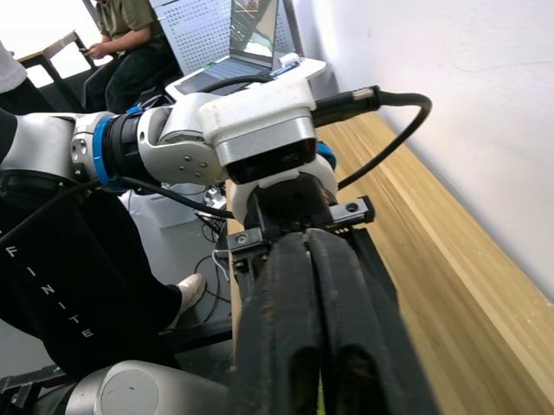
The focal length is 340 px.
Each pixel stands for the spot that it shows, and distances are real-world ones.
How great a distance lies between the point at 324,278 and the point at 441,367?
279 mm

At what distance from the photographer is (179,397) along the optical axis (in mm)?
357

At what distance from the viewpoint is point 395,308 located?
67 mm

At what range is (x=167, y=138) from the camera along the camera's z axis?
0.24m

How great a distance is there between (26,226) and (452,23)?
442 millimetres

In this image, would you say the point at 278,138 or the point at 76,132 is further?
the point at 76,132

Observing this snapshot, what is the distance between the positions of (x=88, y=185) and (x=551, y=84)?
365 mm

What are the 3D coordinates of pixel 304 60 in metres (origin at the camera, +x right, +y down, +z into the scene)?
(0.082, -0.463, 1.032)

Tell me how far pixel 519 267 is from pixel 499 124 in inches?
5.90

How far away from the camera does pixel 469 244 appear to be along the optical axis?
0.37 metres

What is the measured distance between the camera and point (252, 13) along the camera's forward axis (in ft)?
3.42

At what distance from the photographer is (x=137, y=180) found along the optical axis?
0.859 ft

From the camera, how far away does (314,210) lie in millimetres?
171

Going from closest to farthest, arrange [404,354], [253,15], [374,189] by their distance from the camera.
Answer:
1. [404,354]
2. [374,189]
3. [253,15]

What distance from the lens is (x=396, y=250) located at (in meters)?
0.39

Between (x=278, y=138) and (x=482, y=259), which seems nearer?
(x=278, y=138)

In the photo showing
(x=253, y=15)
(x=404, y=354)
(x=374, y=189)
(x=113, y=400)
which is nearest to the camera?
(x=404, y=354)

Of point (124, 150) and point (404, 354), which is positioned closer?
point (404, 354)

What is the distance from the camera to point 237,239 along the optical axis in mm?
173

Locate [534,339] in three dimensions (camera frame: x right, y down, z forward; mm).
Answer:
(217, 109, 283)

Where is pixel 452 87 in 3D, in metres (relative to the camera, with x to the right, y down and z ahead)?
(0.201, -0.141, 0.383)

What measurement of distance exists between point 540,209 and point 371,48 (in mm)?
406

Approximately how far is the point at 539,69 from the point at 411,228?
204mm
